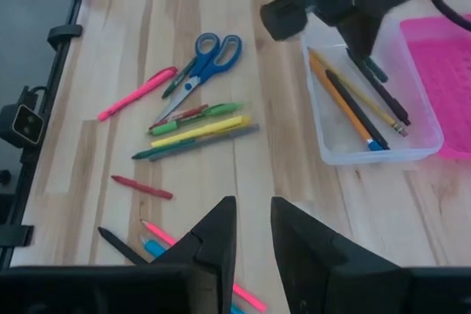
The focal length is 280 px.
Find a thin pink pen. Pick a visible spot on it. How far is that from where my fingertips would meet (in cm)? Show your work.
Where the fingertips would meet: at (253, 207), depth ~ 10.9 cm
Thin pink pen: at (168, 72), depth ~ 42.7 cm
Ahead = object depth - fingertip depth = 42.7 - 10.9 = 31.8 cm
Right of the fingertips ~ -9.8 cm
Down from the fingertips ~ -14.9 cm
Total distance = sqrt(ahead**2 + right**2 + down**2) = sqrt(31.8**2 + (-9.8)**2 + (-14.9)**2) = 36.5 cm
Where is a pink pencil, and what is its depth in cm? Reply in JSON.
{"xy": [248, 296], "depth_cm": 28.8}
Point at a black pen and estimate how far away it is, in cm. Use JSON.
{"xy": [393, 104], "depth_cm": 35.9}
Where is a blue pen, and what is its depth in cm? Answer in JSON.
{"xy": [151, 249], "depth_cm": 31.8}
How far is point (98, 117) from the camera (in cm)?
40.8
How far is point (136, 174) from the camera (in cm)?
36.8
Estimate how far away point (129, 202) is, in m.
0.35
